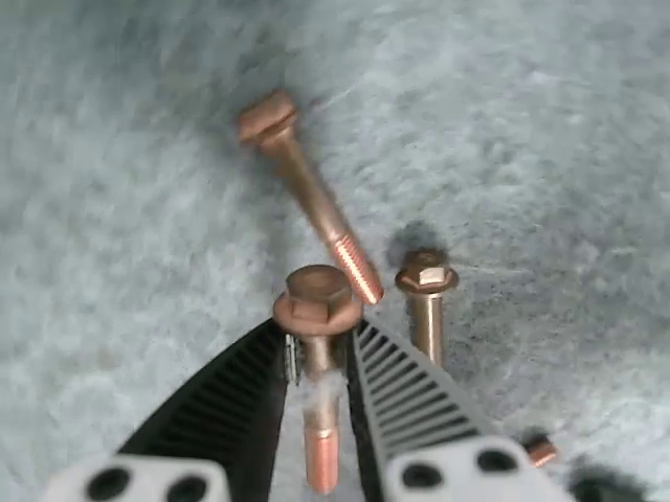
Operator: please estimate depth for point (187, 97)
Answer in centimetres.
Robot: Around 14.3 centimetres.
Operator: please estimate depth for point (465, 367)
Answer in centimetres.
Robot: Around 17.8 centimetres.
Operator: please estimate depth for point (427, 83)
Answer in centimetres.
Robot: Around 14.5 centimetres.
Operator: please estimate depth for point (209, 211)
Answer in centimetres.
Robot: Around 15.4 centimetres.
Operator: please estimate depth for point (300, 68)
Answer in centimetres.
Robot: Around 14.2 centimetres.
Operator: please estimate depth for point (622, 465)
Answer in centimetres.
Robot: Around 19.7 centimetres.
